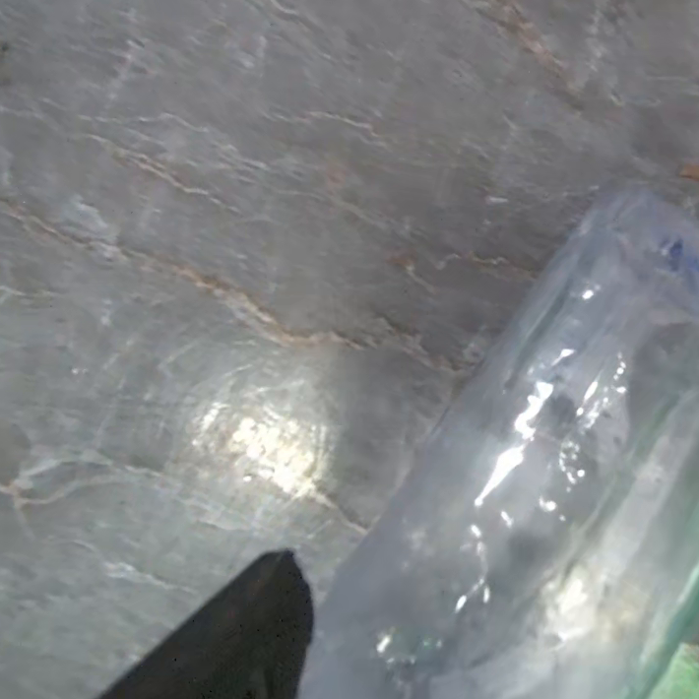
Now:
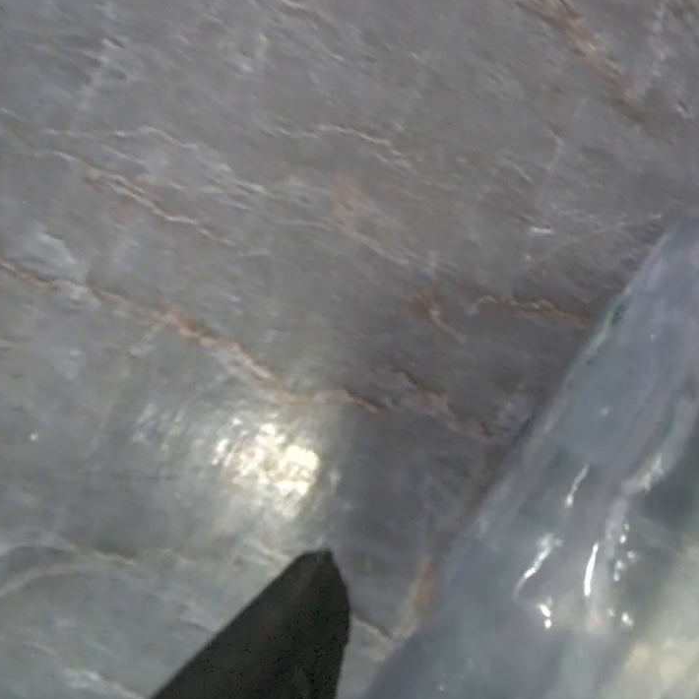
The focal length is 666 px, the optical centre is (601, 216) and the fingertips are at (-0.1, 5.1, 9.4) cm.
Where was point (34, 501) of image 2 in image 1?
[77, 424]
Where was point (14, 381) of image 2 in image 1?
[58, 325]
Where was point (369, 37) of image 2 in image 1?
[352, 39]
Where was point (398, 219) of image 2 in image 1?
[378, 190]
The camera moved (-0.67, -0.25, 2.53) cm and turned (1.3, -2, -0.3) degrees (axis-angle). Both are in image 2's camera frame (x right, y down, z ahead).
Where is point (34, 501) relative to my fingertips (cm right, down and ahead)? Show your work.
Same point in image 1: (77, 424)
Lens distortion: small
Without the rotation = (77, 424) rotated by (-1.3, 2, 0.3) degrees = (109, 432)
Disparity in x = 109 − 34 = 75 px
Pixels from centre = 109 − 601 = -492 px
Depth = (focal length × move right − pixels from centre × move ahead) ÷ disparity = (666 × (-0.67) − (-492) × 2.53) ÷ 75 = (-446.22 − (-1244.76)) ÷ 75 = 798.54 ÷ 75 = 10.6 cm
Right of the camera ≈ -9.1 cm
Down from the camera ≈ 4.3 cm
From the fingertips = (right, down, depth) − fingertips = (-9.1, 4.3, 10.6) − (-0.1, 5.1, 9.4) = (-9.0, -0.8, 1.2) cm
Between the fingers? no
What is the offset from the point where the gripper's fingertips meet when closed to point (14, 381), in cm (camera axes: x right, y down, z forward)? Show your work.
Same point in image 1: (58, 325)
Lens distortion: small
Without the rotation = (58, 325) rotated by (-1.3, 2, 0.3) degrees = (93, 335)
Disparity in x = 93 − 14 = 79 px
Pixels from centre = 93 − 601 = -508 px
Depth = (focal length × move right − pixels from centre × move ahead) ÷ disparity = (666 × (-0.67) − (-508) × 2.53) ÷ 79 = (-446.22 − (-1285.24)) ÷ 79 = 839.02 ÷ 79 = 10.6 cm
Right of the camera ≈ -9.4 cm
Down from the camera ≈ 2.5 cm
From the fingertips = (right, down, depth) − fingertips = (-9.4, 2.5, 10.6) − (-0.1, 5.1, 9.4) = (-9.3, -2.6, 1.2) cm
Between the fingers? no
